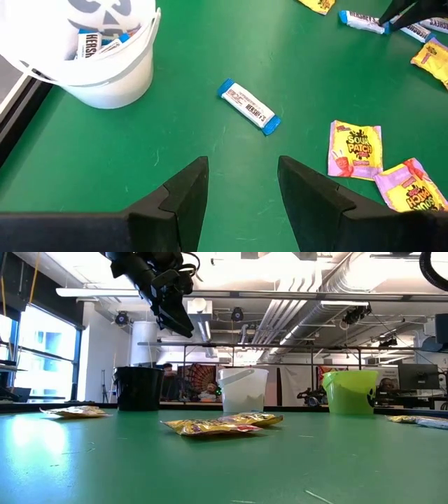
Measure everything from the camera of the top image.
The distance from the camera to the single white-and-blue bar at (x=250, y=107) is 310mm.
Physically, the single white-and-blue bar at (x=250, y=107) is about 96mm in length.
